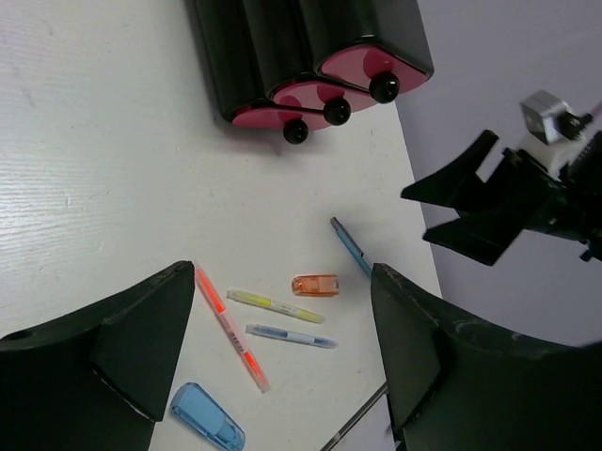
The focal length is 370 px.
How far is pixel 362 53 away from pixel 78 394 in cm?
31.6

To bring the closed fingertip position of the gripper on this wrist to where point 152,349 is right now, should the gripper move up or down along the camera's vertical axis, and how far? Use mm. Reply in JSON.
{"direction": "down", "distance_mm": 19}

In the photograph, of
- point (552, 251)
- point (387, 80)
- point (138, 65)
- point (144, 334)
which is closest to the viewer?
point (144, 334)

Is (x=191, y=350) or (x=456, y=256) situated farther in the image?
(x=456, y=256)

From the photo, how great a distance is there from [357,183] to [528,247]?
16.14 inches

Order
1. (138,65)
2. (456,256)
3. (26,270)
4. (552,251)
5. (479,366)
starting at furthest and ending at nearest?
1. (456,256)
2. (552,251)
3. (138,65)
4. (26,270)
5. (479,366)

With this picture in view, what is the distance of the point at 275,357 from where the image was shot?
0.39 m

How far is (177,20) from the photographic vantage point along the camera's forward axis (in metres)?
0.38

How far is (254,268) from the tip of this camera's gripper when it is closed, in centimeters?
25.0

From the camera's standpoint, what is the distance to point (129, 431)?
0.09m

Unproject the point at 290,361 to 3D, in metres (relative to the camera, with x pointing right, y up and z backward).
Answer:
(-0.004, -0.146, -0.409)

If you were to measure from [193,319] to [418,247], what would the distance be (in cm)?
55.6

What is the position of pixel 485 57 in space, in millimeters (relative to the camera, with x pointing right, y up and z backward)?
(391, 349, -744)

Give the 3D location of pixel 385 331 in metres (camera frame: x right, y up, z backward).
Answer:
(0.031, -0.034, -0.123)

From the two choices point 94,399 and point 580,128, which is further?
point 580,128

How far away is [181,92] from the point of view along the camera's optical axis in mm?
364

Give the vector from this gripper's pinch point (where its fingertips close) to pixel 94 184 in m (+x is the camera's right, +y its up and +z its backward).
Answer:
(-0.148, 0.051, -0.134)

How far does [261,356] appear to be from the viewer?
37.9cm

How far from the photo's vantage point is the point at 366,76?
0.35 metres

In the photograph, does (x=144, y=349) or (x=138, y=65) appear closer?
(x=144, y=349)

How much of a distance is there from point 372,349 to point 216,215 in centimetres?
32.5

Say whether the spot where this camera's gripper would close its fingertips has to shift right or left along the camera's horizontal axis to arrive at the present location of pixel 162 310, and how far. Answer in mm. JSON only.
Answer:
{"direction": "left", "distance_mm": 36}

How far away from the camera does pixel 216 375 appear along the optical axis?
0.33 meters

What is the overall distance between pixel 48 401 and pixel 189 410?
0.26 m

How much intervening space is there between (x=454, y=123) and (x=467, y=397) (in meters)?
0.84

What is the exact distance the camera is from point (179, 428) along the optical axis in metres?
0.30

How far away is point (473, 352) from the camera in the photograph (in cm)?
6.2
